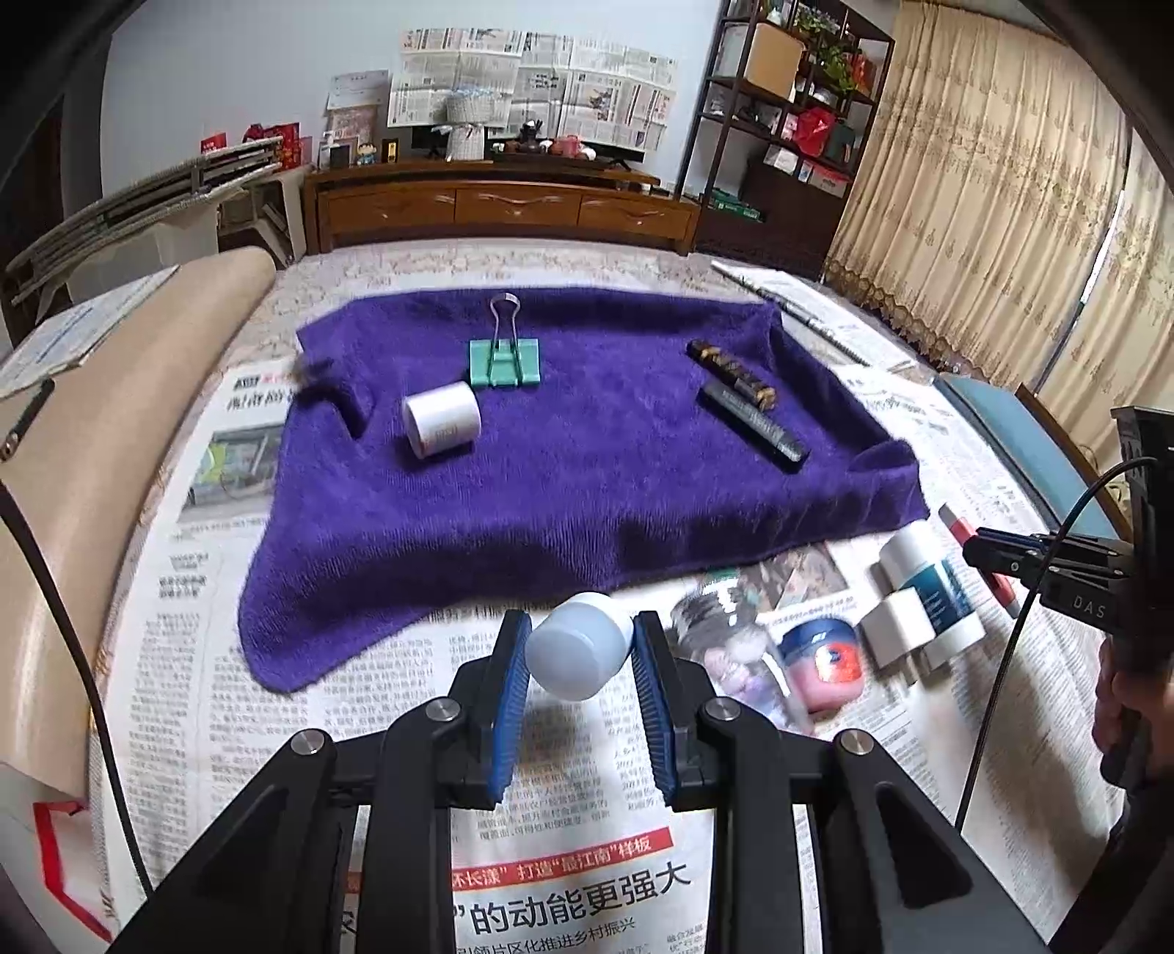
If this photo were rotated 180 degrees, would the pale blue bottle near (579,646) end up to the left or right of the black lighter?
Right

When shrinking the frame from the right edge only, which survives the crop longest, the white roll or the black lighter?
The white roll

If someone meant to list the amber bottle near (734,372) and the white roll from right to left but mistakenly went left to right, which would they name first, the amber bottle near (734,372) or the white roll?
The white roll

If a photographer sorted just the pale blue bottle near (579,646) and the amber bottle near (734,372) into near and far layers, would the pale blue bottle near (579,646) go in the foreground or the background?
The foreground

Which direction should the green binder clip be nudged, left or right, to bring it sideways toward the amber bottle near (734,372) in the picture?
Right

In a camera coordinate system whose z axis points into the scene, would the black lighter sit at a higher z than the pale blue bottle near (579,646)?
Yes

